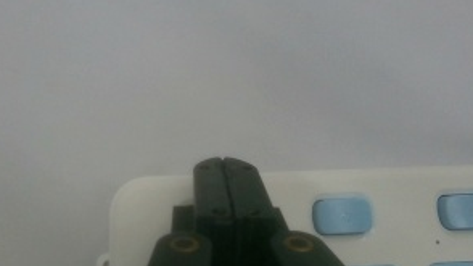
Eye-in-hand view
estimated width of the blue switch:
0.5 inches.
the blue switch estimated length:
0.8 inches.
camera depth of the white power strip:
4.6 inches.
